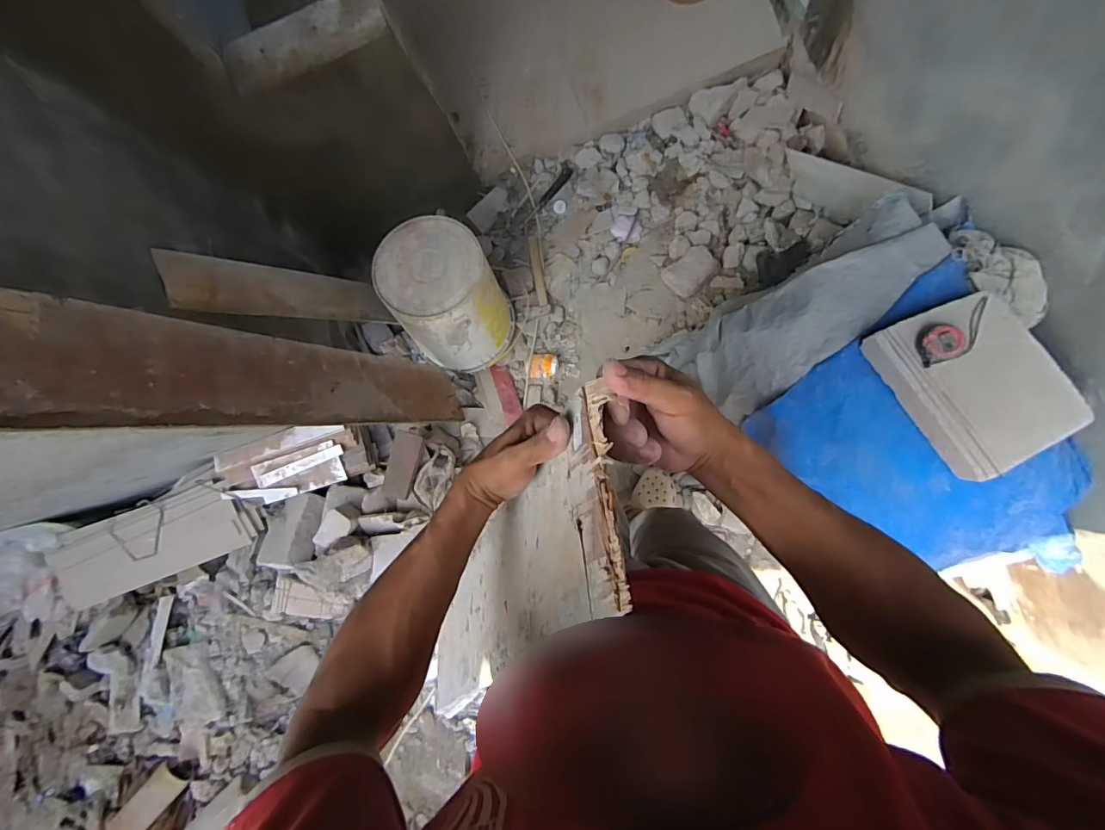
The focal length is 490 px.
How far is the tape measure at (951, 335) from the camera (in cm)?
80.7
